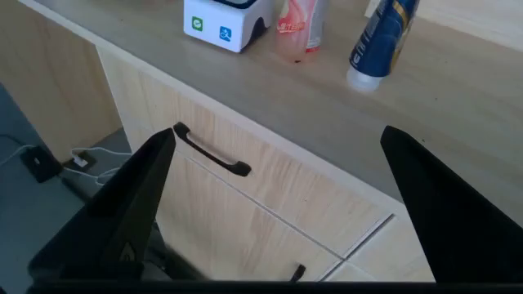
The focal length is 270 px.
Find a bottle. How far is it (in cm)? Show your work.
Location: (300, 23)
Edges: (278, 26), (322, 33)
Span in pixels = sqrt((322 - 278)**2 + (33 - 26)**2) = 45 px
Actual span ~ 5.9 cm
Distance from the camera = focal length * actual span / span in pixels = 270 * 5.9 / 45 = 35.4 cm
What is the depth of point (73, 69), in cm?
115.3
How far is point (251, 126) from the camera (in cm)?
29.7
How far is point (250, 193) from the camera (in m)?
0.393
